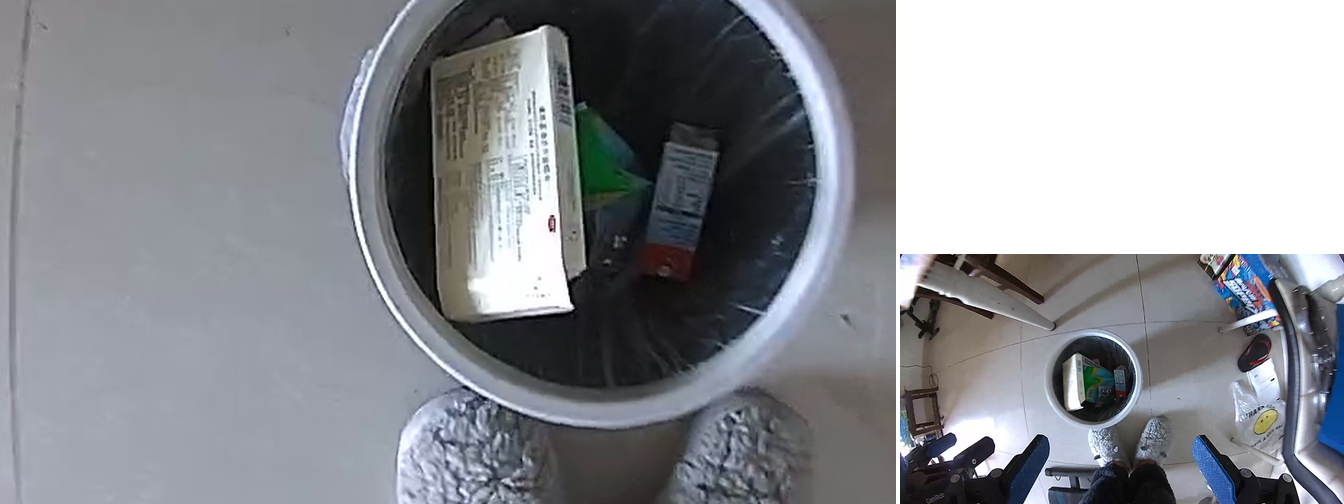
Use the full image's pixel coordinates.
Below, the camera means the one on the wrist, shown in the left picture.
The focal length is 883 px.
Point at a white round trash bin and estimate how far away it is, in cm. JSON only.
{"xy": [830, 197], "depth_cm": 41.5}
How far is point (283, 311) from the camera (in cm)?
68.8
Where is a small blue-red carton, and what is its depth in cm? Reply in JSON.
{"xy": [678, 204], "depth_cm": 51.4}
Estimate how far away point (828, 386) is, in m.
0.700
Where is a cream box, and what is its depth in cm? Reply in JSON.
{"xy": [498, 182], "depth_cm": 41.8}
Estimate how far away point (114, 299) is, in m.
0.686
